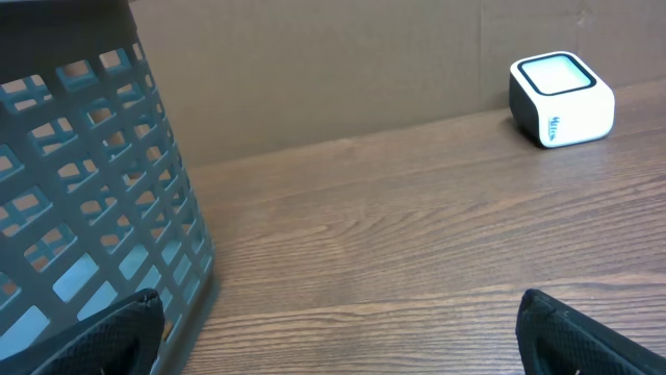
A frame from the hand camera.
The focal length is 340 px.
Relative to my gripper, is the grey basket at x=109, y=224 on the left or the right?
From what I can see, left.
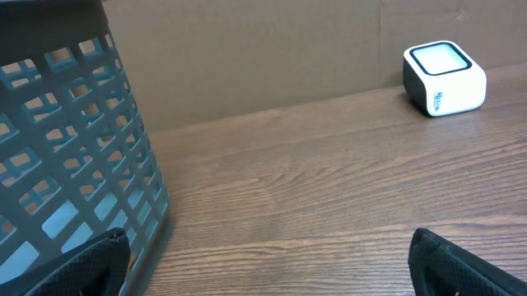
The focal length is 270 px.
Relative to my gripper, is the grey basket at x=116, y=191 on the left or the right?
From what I can see, left.
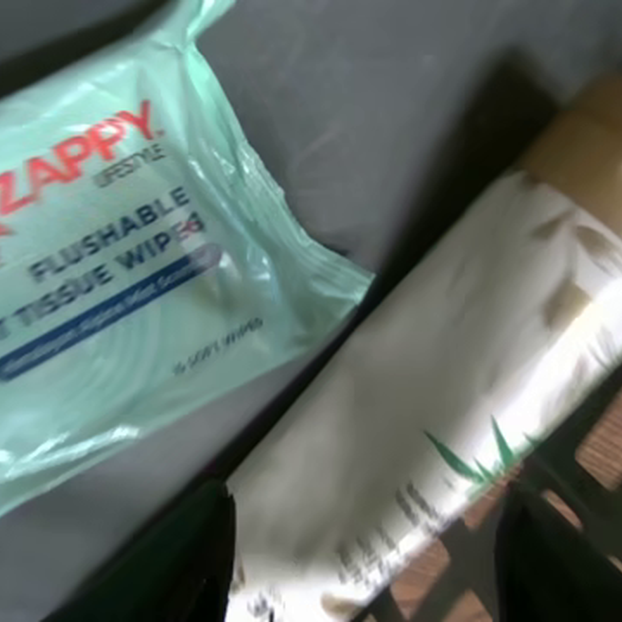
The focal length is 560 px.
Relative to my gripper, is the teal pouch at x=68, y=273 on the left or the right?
From what I can see, left.
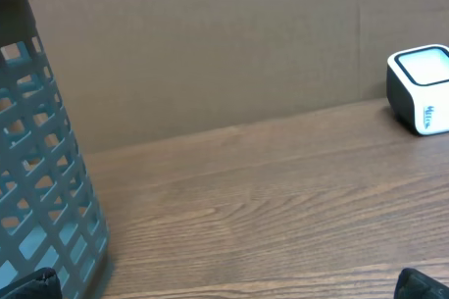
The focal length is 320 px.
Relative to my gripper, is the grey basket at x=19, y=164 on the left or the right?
From what I can see, left.
